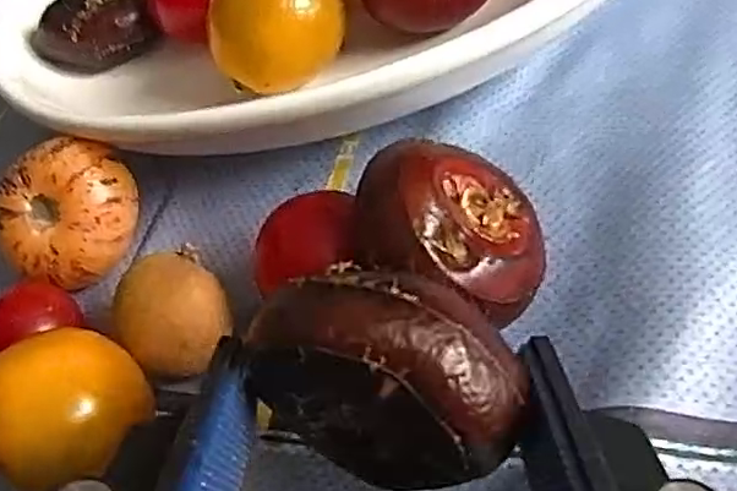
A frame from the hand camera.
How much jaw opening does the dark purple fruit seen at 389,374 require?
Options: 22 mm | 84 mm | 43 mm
43 mm
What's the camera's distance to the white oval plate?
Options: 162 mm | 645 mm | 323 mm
162 mm
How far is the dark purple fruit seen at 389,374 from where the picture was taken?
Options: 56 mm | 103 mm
103 mm
